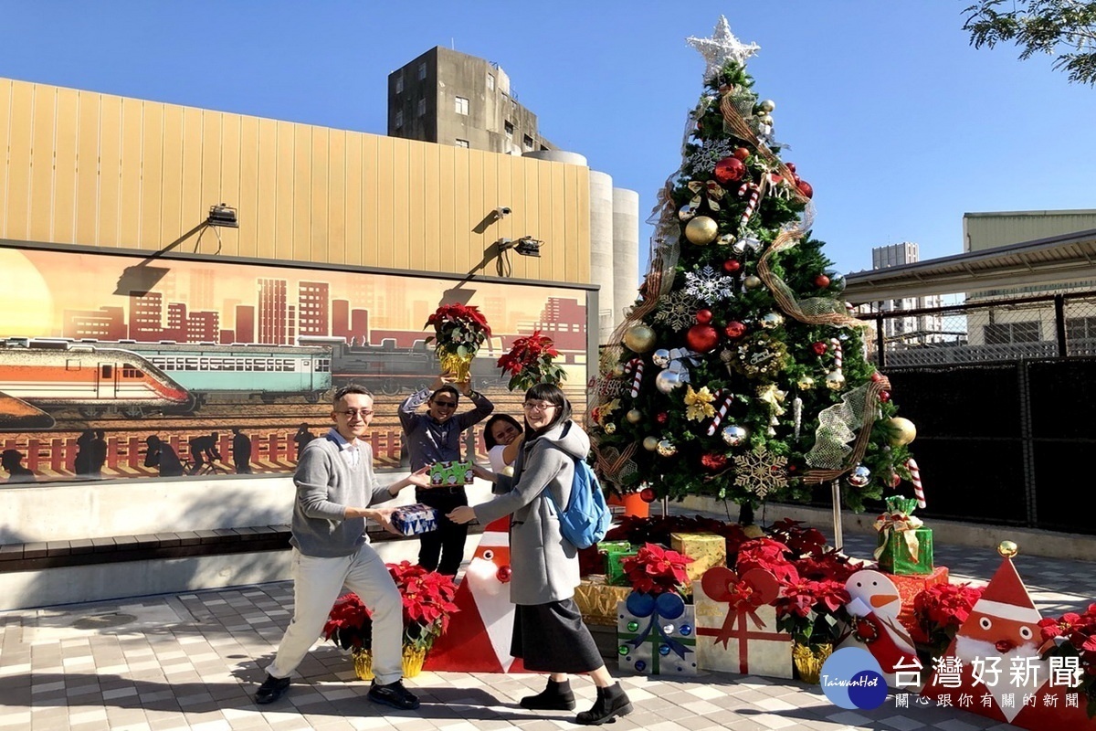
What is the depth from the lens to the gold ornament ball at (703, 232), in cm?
534.8
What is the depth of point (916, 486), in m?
5.16
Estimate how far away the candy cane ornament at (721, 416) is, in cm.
506.6
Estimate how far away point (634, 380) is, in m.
5.45
